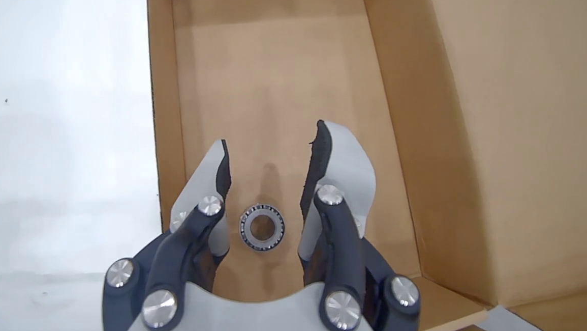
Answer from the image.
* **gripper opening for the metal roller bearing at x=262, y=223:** 3.6 cm
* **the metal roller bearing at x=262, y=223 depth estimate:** 20.4 cm
